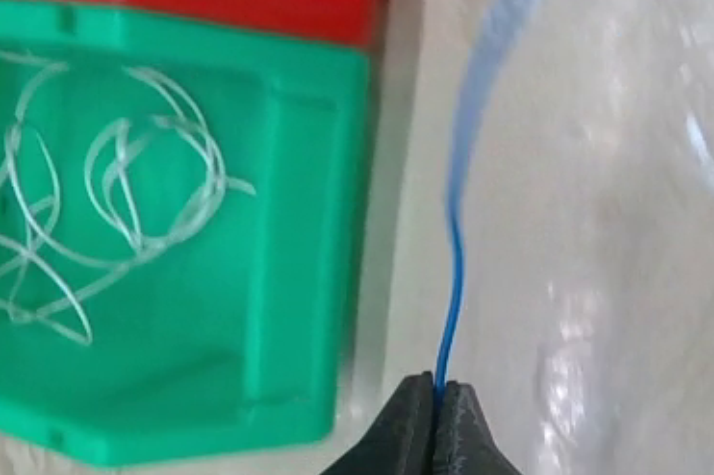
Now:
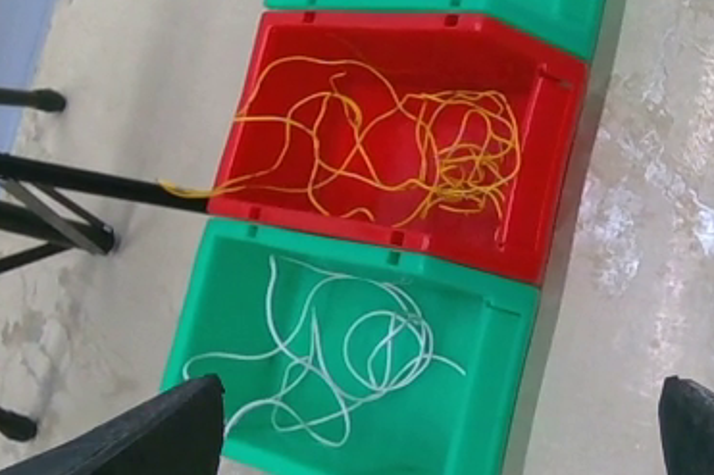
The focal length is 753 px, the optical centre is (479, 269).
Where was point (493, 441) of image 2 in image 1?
[320, 320]
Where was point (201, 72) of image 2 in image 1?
out of view
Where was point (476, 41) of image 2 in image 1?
out of view
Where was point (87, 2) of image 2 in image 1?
out of view
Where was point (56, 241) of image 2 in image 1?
out of view
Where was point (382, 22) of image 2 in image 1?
out of view
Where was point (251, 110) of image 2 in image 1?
out of view
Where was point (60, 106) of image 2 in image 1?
out of view
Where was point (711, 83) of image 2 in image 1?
out of view
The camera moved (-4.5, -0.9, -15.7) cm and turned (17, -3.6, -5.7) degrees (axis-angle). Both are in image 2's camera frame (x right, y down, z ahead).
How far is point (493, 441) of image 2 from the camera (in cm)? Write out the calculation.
Match in image 1: (320, 320)
Lens distortion: small
Without the rotation = (320, 320) rotated by (-17, 3.6, 5.7) degrees = (345, 539)
Parallax in x = 345 - 493 = -148 px
Pixels from centre = 345 - 479 = -134 px
Depth = (focal length * move right - pixels from centre * move ahead) / parallax = (753 * (-4.5) - (-134) * (-15.7)) / (-148) = (-3388.5 - 2103.8) / (-148) = -5492.3 / (-148) = 37.1 cm
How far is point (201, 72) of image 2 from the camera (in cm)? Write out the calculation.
Match in image 1: out of view, so can't triangulate
Estimated depth: about 54.2 cm
